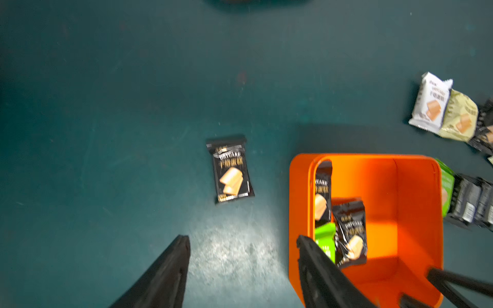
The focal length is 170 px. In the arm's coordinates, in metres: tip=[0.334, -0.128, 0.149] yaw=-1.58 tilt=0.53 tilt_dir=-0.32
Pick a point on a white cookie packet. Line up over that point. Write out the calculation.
White cookie packet: pixel (434, 93)
Where the gripper would land: (227, 197)
Gap right in the image ≈ 0.330 m
Gap up in the image ≈ 0.141 m
Image right, in the arm's axes = (cos(yaw), sin(yaw)) = (cos(-1.58), sin(-1.58)) = (-0.009, -1.000)
Image up, in the arm's axes = (-sin(yaw), cos(yaw)) = (1.000, -0.009)
Move = gap right × image right + gap up × image up = 0.330 × (-0.009, -1.000) + 0.141 × (1.000, -0.009) = (0.138, -0.331) m
Target = tip + move = (0.334, -0.128) + (0.138, -0.331) = (0.472, -0.459) m
Length of the move = √(0.138² + (-0.331)²) = 0.359 m
Lined up before moving (within 0.02 m)? 0.359 ≥ 0.02, so no
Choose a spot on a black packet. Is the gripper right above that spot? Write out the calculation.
Black packet: pixel (226, 150)
Where the gripper would land: (227, 197)
Gap right in the image ≈ -0.001 m
Gap up in the image ≈ 0.055 m
Image right, in the arm's axes = (cos(yaw), sin(yaw)) = (cos(-1.58), sin(-1.58)) = (-0.009, -1.000)
Image up, in the arm's axes = (-sin(yaw), cos(yaw)) = (1.000, -0.009)
Move = gap right × image right + gap up × image up = -0.001 × (-0.009, -1.000) + 0.055 × (1.000, -0.009) = (0.055, 0.001) m
Target = tip + move = (0.334, -0.128) + (0.055, 0.001) = (0.389, -0.127) m
Length of the move = √(0.055² + 0.001²) = 0.055 m
Lined up (within 0.02 m)? 0.055 ≥ 0.02, so no
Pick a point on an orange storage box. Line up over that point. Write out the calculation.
Orange storage box: pixel (396, 183)
Where the gripper would land: (227, 197)
Gap right in the image ≈ 0.267 m
Gap up in the image ≈ 0.007 m
Image right, in the arm's axes = (cos(yaw), sin(yaw)) = (cos(-1.58), sin(-1.58)) = (-0.009, -1.000)
Image up, in the arm's axes = (-sin(yaw), cos(yaw)) = (1.000, -0.009)
Move = gap right × image right + gap up × image up = 0.267 × (-0.009, -1.000) + 0.007 × (1.000, -0.009) = (0.005, -0.267) m
Target = tip + move = (0.334, -0.128) + (0.005, -0.267) = (0.339, -0.395) m
Length of the move = √(0.005² + (-0.267)²) = 0.267 m
Lined up before moving (within 0.02 m)? 0.267 ≥ 0.02, so no
